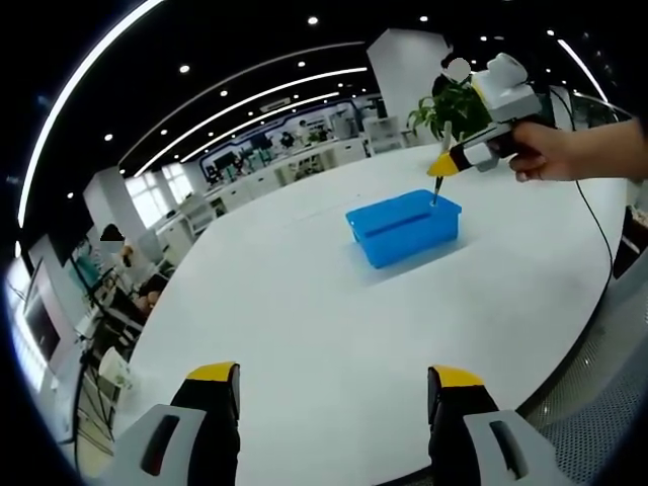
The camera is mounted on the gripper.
Prompt: How far does point [152, 265] lie from the point of view of this shot?
a: 141 centimetres
b: 69 centimetres
Response: a

Prompt: Which one is closer up, point [440, 204] or point [367, 373]?
a: point [367, 373]
b: point [440, 204]
Response: a

Prompt: Tell me the distance between the camera and point [402, 289].
a: 72 centimetres
b: 26 centimetres
c: 44 centimetres
Response: b

Prompt: Let me check the distance from point [167, 241] to point [440, 204].
a: 202 centimetres
b: 339 centimetres
Response: b

